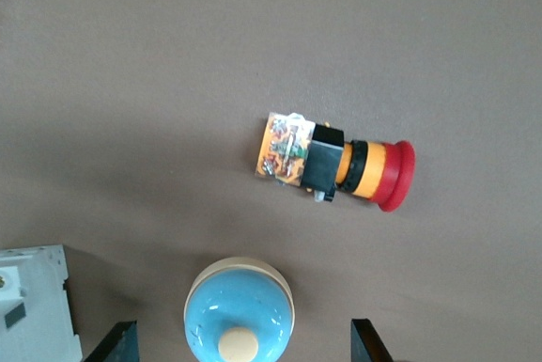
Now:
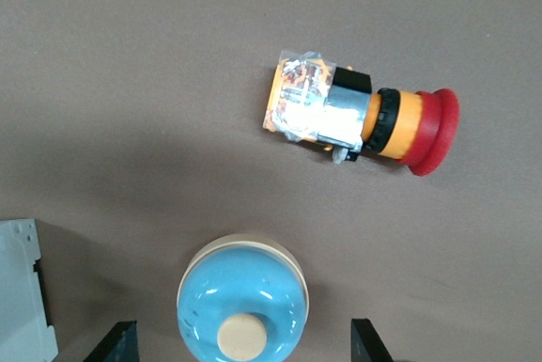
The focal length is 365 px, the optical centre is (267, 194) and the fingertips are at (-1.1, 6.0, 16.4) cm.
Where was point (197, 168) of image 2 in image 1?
[199, 202]
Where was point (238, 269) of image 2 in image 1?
[234, 289]
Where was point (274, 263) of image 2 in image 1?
[265, 284]
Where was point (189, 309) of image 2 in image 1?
[194, 322]
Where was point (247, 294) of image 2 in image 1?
[242, 310]
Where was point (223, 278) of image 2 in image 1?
[222, 296]
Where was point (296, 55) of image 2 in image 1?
[282, 117]
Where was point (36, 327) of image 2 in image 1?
[65, 336]
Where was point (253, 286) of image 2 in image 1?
[247, 303]
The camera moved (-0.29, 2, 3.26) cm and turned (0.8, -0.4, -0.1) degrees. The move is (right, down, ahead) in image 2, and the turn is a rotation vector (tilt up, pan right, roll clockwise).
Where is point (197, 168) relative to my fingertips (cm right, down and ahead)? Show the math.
Match in image 1: (199, 202)
Lens distortion: small
Corrected for the turn = (199, 202) rotated by (-0.8, 0.4, 0.1) degrees = (202, 207)
Parallax in y = 207 - 168 = 39 px
Pixels from centre = 207 - 194 = 13 px
Depth = (focal length × move down - pixels from centre × move ahead) / parallax = (365 × 2 - 13 × 3.26) / 39 = (730 - 42.38) / 39 = 687.62 / 39 = 17.6 cm
Right of the camera = (x - centre x) × depth / focal length = (197 - 267) × 17.6 / 365 = -3.4 cm
Down from the camera = (y - centre y) × depth / focal length = (168 - 194) × 17.6 / 365 = -1.3 cm
From the fingertips = (right, down, depth) - fingertips = (-3.4, -1.3, 17.6) - (-1.1, 6.0, 16.4) = (-2.3, -7.3, 1.2) cm
Would closing now pinch that exact spot? no
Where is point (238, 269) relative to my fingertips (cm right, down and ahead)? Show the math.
Match in image 1: (234, 289)
Lens distortion: small
Corrected for the turn = (234, 289) rotated by (-0.8, 0.4, 0.1) degrees = (236, 294)
Parallax in y = 294 - 269 = 25 px
Pixels from centre = 294 - 194 = 100 px
Depth = (focal length × move down - pixels from centre × move ahead) / parallax = (365 × 2 - 100 × 3.26) / 25 = (730 - 326) / 25 = 404 / 25 = 16.2 cm
Right of the camera = (x - centre x) × depth / focal length = (238 - 267) × 16.2 / 365 = -1.3 cm
Down from the camera = (y - centre y) × depth / focal length = (269 - 194) × 16.2 / 365 = 3.3 cm
From the fingertips = (right, down, depth) - fingertips = (-1.3, 3.3, 16.2) - (-1.1, 6.0, 16.4) = (-0.2, -2.7, -0.2) cm
Would closing now pinch that exact spot? no
